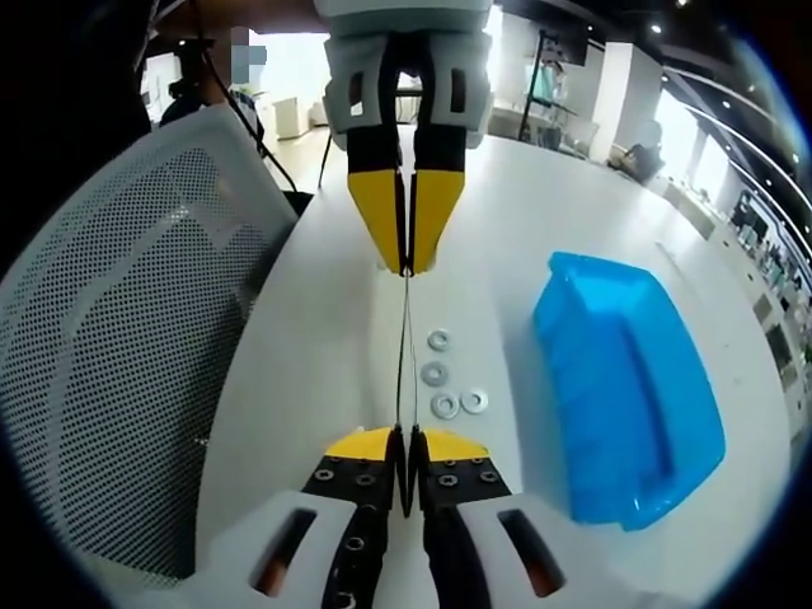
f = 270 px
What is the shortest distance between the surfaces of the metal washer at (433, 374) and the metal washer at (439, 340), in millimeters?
9
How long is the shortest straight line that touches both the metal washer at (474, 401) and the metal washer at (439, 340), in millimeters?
30
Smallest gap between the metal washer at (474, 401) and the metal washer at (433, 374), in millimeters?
12
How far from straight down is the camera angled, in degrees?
42
